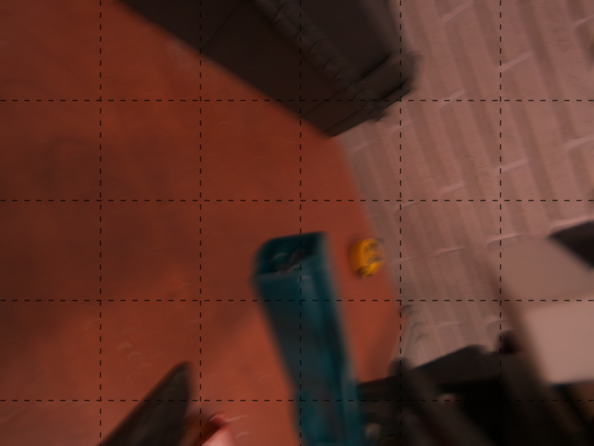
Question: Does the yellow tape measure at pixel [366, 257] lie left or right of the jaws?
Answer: right

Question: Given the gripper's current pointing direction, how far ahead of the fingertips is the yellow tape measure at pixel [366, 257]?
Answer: 12.4 in

